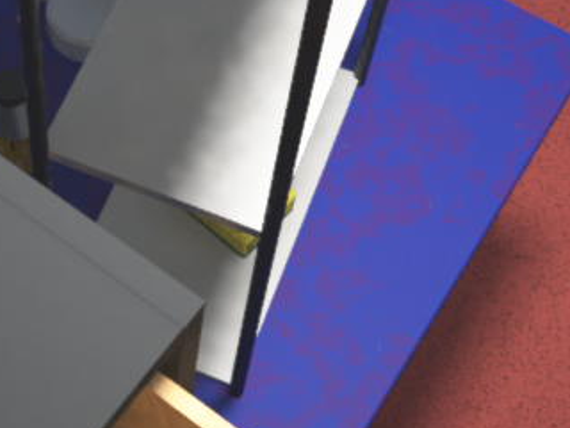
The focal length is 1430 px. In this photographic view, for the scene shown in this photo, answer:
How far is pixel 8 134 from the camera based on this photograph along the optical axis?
3.819 ft

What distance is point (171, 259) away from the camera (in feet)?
3.98

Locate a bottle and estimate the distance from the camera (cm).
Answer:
(9, 118), 115.2 cm

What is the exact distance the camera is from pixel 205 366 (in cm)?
117.3

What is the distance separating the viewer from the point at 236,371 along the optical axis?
112.7 centimetres

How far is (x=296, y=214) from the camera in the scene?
1245 mm

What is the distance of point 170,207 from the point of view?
1234mm

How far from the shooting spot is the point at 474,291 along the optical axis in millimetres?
2019

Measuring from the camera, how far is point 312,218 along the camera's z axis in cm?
125.7
